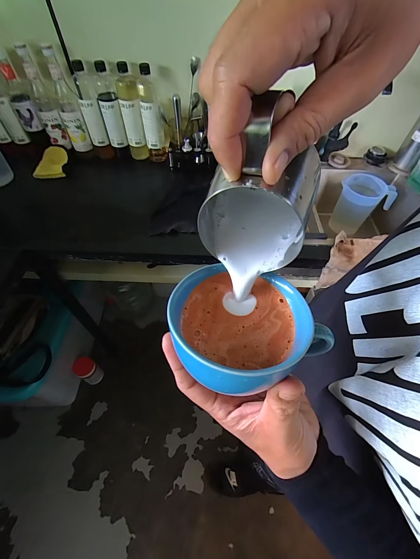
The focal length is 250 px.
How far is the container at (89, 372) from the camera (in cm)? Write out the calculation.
Opposite edges: (76, 359), (99, 382)
Physical size ≈ 16.8 cm
Size in the image = √((99 - 76)² + (382 - 359)²) = 33 px
Distance = focal length × physical size / size in the image = 250 × 16.8 / 33 = 127.3 cm
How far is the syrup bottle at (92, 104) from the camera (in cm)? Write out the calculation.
Opposite edges: (76, 59), (105, 159)
Physical size ≈ 33.8 cm
Size in the image = √((105 - 76)² + (159 - 59)²) = 104 px
Distance = focal length × physical size / size in the image = 250 × 33.8 / 104 = 81.2 cm
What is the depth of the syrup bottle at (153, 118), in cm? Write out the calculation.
Opposite edges: (141, 62), (159, 162)
Physical size ≈ 33.3 cm
Size in the image = √((159 - 141)² + (162 - 62)²) = 102 px
Distance = focal length × physical size / size in the image = 250 × 33.3 / 102 = 81.6 cm
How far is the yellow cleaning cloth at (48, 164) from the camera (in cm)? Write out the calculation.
Opposite edges: (32, 175), (65, 175)
Physical size ≈ 11.3 cm
Size in the image = 65 - 32 = 33 px
Distance = focal length × physical size / size in the image = 250 × 11.3 / 33 = 85.6 cm
